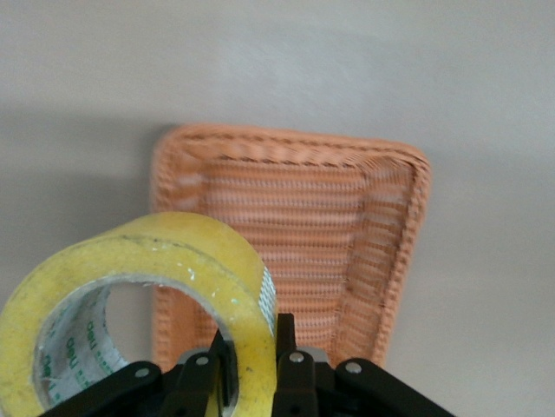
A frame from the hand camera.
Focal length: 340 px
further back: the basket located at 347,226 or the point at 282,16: basket located at 347,226
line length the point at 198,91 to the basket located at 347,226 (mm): 206
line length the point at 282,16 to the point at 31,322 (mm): 293
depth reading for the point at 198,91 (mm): 304
